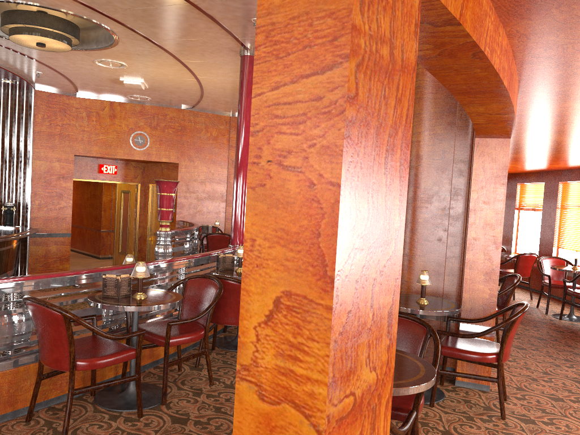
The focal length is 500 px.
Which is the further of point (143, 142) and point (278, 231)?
point (143, 142)

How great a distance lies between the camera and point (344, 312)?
1.11 meters

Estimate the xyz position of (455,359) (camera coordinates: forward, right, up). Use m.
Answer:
(4.09, 1.35, -1.10)

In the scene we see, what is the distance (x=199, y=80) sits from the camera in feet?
25.5

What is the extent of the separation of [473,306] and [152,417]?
2.61 m

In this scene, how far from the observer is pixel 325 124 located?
1071 millimetres

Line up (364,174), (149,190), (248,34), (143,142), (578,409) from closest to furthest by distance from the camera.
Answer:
1. (364,174)
2. (578,409)
3. (248,34)
4. (143,142)
5. (149,190)

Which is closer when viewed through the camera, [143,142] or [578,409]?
[578,409]

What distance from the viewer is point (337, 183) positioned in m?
1.05

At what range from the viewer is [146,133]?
10.1 metres

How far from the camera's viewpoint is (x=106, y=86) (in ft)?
28.5

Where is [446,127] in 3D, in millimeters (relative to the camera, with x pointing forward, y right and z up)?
(4465, 1387, 860)

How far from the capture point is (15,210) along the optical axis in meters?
9.10

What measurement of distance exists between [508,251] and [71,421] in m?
9.29

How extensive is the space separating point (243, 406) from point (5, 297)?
252cm

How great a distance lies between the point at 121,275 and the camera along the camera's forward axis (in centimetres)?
345

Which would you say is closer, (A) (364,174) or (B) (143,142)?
(A) (364,174)

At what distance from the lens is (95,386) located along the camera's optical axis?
3.02m

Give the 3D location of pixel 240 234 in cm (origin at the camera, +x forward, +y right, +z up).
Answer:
(613, -60, -12)

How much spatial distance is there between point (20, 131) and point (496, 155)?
8.31 metres

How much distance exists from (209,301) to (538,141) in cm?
394

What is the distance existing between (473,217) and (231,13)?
2.93m

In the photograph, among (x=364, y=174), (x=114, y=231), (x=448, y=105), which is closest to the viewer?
(x=364, y=174)
